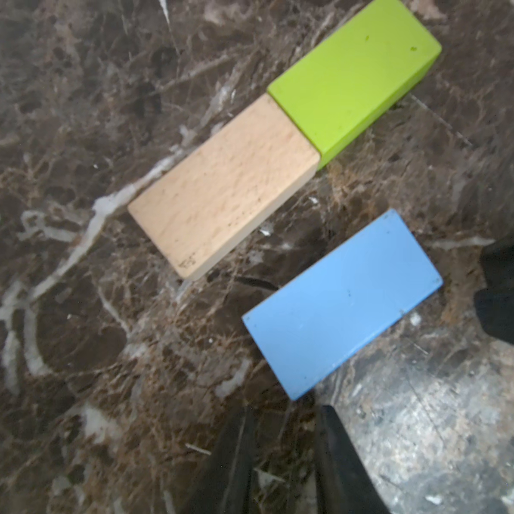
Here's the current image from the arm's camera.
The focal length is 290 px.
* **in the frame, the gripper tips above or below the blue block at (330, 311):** Below
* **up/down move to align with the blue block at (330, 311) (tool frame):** Up: 3.4 cm
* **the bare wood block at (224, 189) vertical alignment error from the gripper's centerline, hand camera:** Up: 6.4 cm
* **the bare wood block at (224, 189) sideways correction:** Left: 1.9 cm
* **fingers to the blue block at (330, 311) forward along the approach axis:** 1.1 cm
